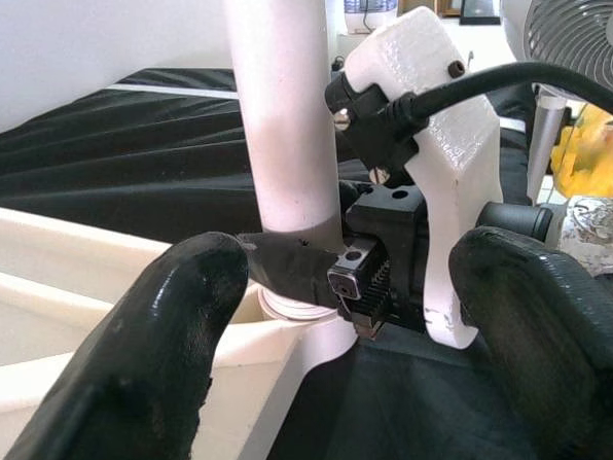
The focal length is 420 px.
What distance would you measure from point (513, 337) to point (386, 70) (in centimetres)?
9.1

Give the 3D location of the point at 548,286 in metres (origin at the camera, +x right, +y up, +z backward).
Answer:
(0.040, -0.009, -0.068)

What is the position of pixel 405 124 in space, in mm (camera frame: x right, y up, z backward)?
(29, 31, -121)

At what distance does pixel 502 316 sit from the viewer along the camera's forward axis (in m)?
0.08

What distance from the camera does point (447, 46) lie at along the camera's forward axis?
14.4 centimetres

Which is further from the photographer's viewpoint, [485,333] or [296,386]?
[296,386]

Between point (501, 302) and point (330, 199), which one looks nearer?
point (501, 302)

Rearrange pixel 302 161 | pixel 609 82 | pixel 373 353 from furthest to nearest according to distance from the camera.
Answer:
1. pixel 609 82
2. pixel 373 353
3. pixel 302 161

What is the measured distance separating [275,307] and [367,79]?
5.48 inches

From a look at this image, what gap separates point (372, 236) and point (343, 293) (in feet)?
0.09

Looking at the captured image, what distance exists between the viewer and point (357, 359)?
25.6 centimetres

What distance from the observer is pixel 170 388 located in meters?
0.06

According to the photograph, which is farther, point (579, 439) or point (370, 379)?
point (370, 379)

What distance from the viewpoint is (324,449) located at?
215 mm

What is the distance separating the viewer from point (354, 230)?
18.8 cm

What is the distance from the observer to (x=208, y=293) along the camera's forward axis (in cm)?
7.8

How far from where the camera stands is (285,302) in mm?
230

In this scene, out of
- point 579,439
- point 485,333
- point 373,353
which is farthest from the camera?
point 373,353

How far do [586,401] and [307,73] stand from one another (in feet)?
0.47

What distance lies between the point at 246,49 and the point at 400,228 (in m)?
0.10

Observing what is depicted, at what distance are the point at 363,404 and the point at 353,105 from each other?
168 mm

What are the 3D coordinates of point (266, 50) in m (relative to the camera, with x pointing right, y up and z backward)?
(-0.016, 0.072, -0.166)

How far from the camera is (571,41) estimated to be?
467 millimetres
